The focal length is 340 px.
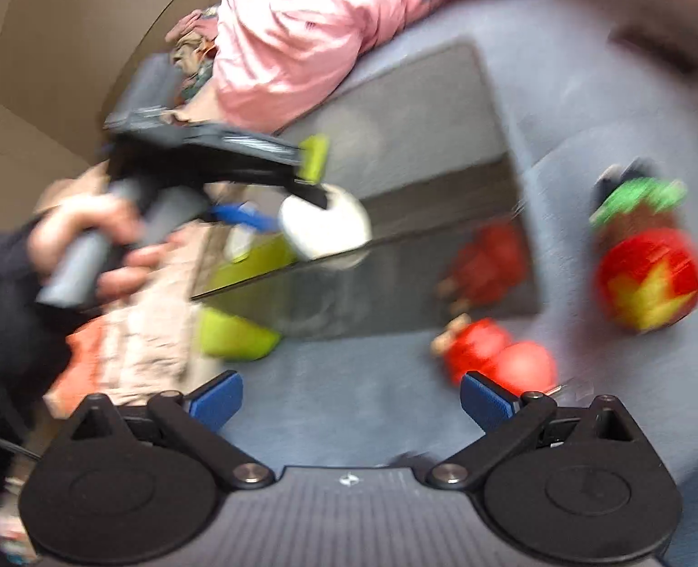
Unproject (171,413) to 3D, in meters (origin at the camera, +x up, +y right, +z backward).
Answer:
(-0.034, -0.047, -0.076)

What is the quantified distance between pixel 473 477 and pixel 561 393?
189mm

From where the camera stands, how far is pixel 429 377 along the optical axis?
10.72 inches

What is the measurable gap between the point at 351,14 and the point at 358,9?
0.020 m

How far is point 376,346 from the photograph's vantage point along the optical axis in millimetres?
320

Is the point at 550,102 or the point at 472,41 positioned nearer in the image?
the point at 550,102

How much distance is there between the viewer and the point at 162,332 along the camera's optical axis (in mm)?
692

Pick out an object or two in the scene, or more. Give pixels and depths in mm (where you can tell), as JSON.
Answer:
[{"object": "dark case", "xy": [417, 138], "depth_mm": 413}, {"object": "red toy", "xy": [498, 358], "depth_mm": 206}, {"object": "green-topped toy", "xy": [644, 270]}]

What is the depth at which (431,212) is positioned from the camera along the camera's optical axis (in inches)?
13.69

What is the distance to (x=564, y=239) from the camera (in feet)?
0.778

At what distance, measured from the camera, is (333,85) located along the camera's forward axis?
0.618 m

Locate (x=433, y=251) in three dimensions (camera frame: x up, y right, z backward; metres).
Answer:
(0.018, 0.046, -0.182)

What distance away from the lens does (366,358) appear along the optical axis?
321 millimetres

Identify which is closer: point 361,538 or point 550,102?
point 361,538

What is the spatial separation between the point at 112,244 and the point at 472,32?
2.070ft

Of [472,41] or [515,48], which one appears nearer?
[515,48]

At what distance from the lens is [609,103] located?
0.244 m

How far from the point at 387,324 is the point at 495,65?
15.82 inches
